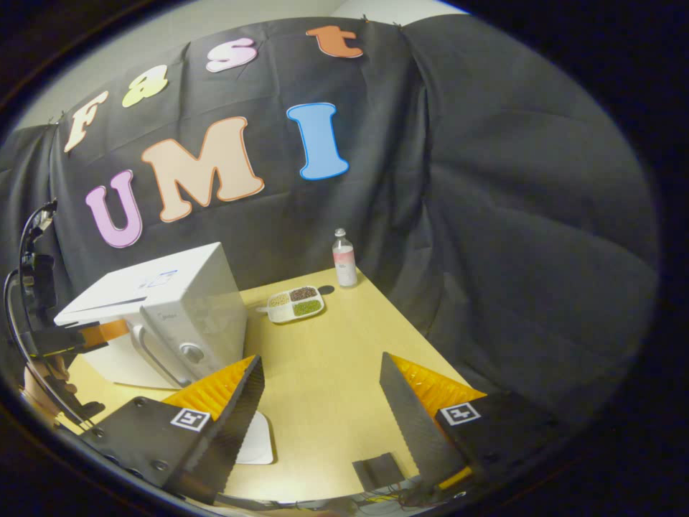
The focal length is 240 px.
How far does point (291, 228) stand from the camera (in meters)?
0.729

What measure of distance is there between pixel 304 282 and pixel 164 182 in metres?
0.613

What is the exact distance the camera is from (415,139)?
715 mm

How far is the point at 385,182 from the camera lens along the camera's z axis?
29.88 inches

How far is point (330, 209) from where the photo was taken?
2.442 feet

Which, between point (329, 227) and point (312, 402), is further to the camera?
point (329, 227)

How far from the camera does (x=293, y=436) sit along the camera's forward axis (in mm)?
248

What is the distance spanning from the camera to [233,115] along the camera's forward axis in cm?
51.9

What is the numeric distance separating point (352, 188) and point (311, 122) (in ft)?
0.939

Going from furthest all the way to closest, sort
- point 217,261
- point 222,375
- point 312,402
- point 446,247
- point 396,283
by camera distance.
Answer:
point 396,283 > point 446,247 > point 217,261 > point 312,402 > point 222,375

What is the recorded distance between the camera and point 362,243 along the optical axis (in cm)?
81.9

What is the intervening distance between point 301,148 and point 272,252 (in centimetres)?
39.9

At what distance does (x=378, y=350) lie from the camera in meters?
0.421

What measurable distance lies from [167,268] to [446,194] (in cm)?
86.5

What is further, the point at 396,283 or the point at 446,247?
the point at 396,283

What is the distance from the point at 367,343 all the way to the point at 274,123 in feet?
2.402

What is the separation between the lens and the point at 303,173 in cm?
67.1

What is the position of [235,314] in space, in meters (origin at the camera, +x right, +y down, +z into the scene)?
(-0.250, 0.148, 0.474)

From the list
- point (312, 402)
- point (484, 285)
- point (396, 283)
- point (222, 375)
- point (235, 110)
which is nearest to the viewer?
point (222, 375)

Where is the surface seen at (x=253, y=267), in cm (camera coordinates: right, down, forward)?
(-30.6, 3.4, 73.6)

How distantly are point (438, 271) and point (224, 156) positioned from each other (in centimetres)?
91.6

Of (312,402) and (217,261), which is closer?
(312,402)

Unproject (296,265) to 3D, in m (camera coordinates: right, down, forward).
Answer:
(-0.164, 0.027, 0.782)
